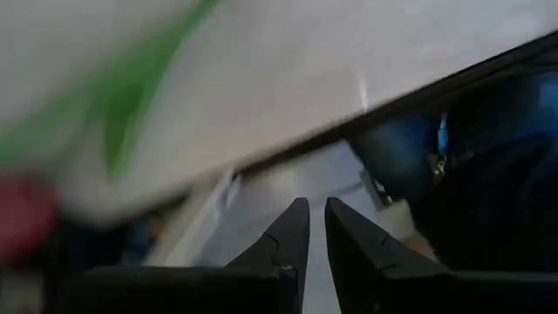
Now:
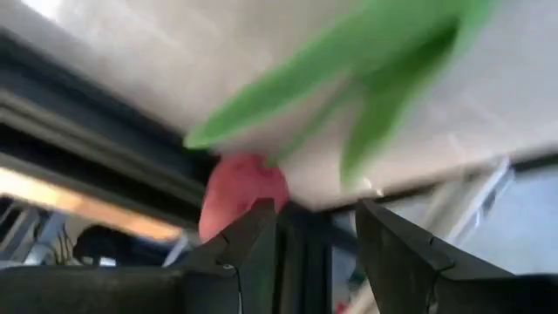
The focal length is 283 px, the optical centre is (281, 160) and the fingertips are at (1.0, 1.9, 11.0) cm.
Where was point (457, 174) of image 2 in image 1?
[205, 178]
